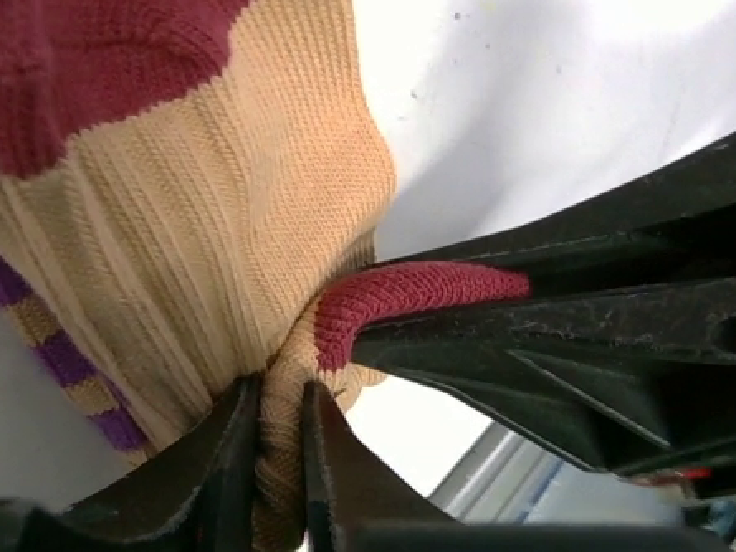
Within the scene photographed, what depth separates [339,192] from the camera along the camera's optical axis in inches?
6.06

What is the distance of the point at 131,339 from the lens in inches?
4.39

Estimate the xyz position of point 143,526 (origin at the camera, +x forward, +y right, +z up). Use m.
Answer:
(0.067, -0.024, -0.027)

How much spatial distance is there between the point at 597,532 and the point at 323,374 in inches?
4.49

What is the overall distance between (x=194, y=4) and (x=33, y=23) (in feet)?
0.112

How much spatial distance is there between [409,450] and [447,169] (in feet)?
0.335

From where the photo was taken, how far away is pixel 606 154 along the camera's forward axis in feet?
1.114

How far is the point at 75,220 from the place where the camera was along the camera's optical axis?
0.097 m

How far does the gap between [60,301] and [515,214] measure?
0.201 metres

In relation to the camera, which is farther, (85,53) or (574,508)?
(574,508)

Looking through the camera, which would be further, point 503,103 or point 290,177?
point 503,103

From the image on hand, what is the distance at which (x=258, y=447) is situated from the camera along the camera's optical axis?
0.131 meters

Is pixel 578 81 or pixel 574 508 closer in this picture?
pixel 578 81

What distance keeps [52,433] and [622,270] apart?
0.123 meters

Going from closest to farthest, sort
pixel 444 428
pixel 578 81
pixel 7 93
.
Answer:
pixel 7 93 → pixel 444 428 → pixel 578 81

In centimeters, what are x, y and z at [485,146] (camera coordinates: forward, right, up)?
(23.8, 4.1, 4.6)

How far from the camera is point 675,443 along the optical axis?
0.152 metres

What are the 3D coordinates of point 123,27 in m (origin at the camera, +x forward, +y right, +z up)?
(0.103, -0.039, 0.040)

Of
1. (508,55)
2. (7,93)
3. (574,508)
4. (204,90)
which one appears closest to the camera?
(7,93)

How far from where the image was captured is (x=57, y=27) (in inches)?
3.71

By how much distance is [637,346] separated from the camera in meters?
0.130

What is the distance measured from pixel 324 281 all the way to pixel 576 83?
18.8 centimetres

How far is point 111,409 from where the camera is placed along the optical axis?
0.396ft
